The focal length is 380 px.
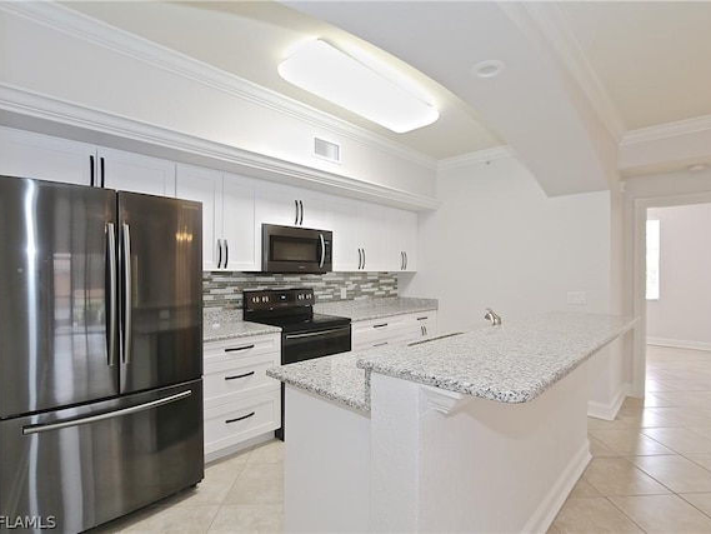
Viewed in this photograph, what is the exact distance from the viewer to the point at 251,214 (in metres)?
3.06

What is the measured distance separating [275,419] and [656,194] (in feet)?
14.0

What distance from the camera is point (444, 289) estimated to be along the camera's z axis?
4486mm

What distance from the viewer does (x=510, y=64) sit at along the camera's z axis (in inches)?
74.9

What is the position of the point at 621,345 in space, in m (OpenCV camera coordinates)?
(2.82, 0.83, 3.89)

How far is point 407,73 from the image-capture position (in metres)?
2.44

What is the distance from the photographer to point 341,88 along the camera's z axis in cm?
248

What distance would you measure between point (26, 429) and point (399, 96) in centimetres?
275

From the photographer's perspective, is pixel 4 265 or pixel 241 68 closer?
pixel 4 265

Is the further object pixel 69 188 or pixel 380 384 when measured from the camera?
pixel 69 188

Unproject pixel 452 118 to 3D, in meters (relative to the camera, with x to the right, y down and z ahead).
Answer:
(0.84, -1.27, 3.19)

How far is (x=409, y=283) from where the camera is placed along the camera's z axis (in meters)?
4.84

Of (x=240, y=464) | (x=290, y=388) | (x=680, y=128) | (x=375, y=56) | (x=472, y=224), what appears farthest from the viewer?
(x=472, y=224)

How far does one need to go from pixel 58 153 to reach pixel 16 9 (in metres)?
0.67

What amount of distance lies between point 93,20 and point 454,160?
3435 mm

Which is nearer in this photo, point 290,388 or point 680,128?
point 290,388

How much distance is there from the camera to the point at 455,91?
2.17 metres

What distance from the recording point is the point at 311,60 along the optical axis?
7.40 ft

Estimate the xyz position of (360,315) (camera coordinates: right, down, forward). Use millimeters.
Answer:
(57, 485, 3752)

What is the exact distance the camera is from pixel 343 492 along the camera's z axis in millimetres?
1365

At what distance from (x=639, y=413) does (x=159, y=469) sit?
160 inches

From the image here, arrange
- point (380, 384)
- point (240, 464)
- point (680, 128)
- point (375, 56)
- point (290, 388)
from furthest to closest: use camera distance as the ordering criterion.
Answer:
point (680, 128) > point (240, 464) > point (375, 56) > point (290, 388) > point (380, 384)

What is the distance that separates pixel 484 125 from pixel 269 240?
2155 mm
